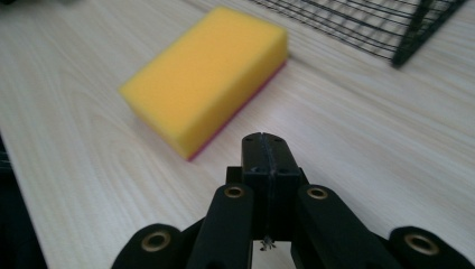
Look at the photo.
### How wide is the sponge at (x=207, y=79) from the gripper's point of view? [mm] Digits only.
70

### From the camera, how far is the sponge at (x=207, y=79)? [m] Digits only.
0.158

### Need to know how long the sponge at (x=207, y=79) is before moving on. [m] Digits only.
0.109

